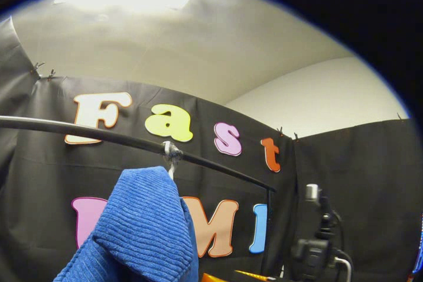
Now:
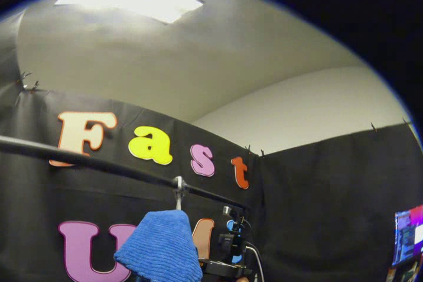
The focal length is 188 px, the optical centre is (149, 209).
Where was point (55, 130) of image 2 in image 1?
[71, 112]
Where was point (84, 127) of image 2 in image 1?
[99, 107]
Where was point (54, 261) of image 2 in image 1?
[66, 236]
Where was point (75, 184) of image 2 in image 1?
[91, 161]
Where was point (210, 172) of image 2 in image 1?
[236, 151]
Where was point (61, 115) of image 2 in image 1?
[76, 98]
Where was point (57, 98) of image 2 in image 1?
[72, 83]
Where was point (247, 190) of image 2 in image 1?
[278, 174]
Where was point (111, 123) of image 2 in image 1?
[126, 102]
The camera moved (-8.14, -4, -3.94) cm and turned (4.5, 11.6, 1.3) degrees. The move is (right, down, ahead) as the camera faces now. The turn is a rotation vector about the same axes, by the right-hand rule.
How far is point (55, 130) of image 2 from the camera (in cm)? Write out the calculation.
Same point in image 1: (71, 112)
Lens distortion: too large to triangulate
Depth by eye ≈ 65.4 cm
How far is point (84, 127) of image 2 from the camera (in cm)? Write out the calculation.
Same point in image 1: (99, 107)
Lens distortion: too large to triangulate
Depth by eye ≈ 70.6 cm
